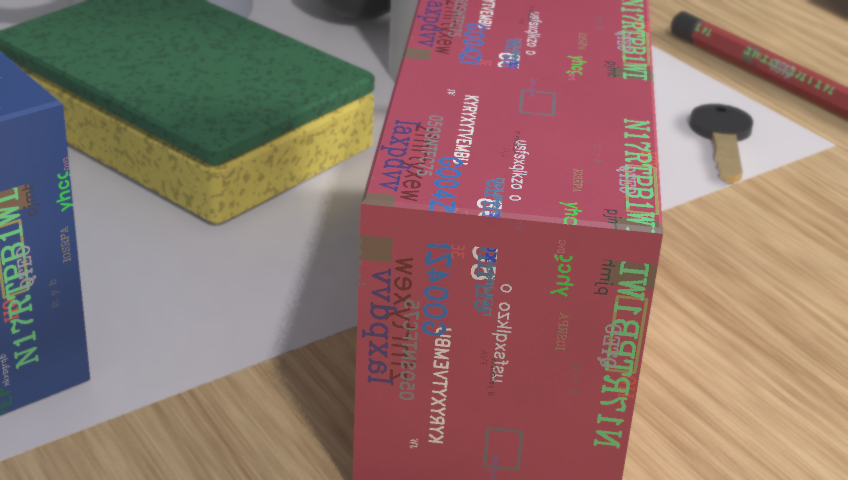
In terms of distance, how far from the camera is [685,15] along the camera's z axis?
1.725ft

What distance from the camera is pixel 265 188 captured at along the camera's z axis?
1.356 feet

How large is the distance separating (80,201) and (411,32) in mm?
126

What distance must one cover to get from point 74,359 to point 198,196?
0.079 meters

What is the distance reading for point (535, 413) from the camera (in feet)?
0.983

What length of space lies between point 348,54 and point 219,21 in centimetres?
5.9

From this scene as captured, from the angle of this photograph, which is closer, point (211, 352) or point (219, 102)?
point (211, 352)

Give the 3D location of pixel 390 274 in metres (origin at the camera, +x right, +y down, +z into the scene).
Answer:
(-0.007, 0.007, 0.285)

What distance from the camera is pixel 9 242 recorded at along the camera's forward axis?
31.1 cm

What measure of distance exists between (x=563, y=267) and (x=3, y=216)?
12.2 cm

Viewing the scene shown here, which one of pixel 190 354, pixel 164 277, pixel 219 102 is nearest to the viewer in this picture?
pixel 190 354

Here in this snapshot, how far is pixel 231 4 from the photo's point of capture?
51.2 centimetres

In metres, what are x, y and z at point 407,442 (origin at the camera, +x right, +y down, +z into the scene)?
(-0.004, 0.044, 0.308)

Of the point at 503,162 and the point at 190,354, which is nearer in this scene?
the point at 503,162

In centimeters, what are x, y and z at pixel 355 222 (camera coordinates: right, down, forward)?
(-2.0, -0.5, 41.1)

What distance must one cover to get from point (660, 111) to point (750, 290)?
105mm

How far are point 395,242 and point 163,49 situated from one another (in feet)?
0.614

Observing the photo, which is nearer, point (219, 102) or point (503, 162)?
point (503, 162)

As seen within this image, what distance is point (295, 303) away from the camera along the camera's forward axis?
1.234ft

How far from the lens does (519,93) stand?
0.318 m

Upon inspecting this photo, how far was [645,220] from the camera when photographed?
27.5cm

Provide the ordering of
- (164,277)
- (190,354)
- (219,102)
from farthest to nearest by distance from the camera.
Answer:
1. (219,102)
2. (164,277)
3. (190,354)

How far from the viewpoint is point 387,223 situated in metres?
0.278
